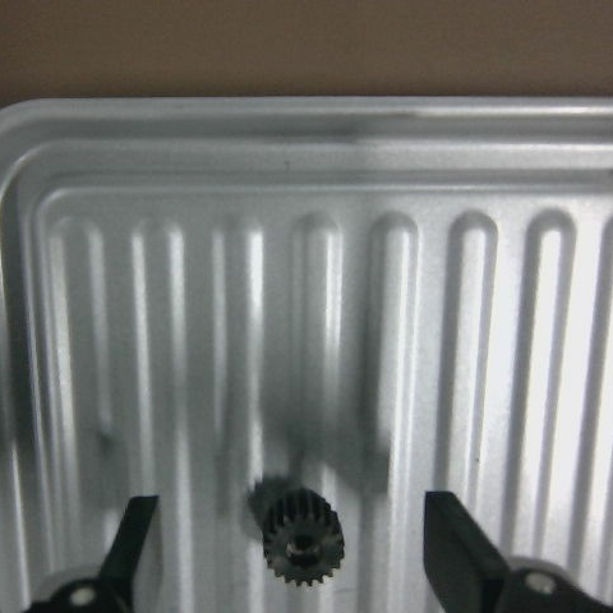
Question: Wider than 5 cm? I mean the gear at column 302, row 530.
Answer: no

